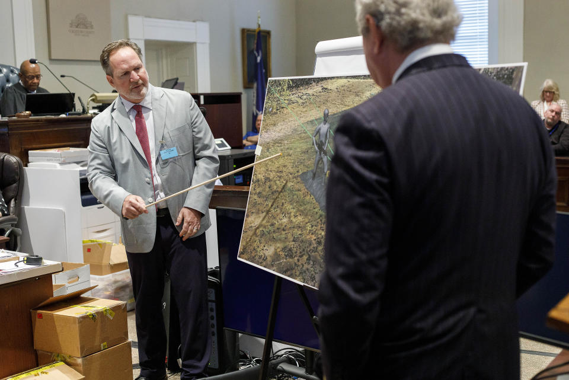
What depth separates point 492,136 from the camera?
960 millimetres

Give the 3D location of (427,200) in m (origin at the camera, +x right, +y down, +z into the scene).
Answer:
(0.23, 0.02, 0.92)

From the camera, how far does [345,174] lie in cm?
91

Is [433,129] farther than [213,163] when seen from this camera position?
No

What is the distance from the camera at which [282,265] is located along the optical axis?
1.83m

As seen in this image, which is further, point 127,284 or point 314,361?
point 127,284

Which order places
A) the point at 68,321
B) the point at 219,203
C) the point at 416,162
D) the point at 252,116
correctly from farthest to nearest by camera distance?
the point at 252,116, the point at 219,203, the point at 68,321, the point at 416,162

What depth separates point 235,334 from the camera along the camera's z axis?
111 inches

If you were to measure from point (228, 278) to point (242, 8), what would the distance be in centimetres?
737

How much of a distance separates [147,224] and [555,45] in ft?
24.0

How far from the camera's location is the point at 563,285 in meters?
1.86

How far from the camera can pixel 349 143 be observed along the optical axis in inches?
36.2

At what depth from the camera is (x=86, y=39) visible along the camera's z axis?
282 inches

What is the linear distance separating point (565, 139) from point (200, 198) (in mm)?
4772

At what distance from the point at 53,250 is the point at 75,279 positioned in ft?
2.26

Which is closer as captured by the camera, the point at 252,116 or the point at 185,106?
the point at 185,106

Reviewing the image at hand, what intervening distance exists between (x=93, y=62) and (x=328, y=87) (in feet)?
20.2

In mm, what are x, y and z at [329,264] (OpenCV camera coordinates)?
(75, 122, 955)

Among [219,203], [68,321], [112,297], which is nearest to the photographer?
[68,321]

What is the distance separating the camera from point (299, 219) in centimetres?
181

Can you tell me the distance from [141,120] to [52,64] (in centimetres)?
502

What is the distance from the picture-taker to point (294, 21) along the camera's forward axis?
10461mm

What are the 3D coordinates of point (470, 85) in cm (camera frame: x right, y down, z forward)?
(31, -18, 98)
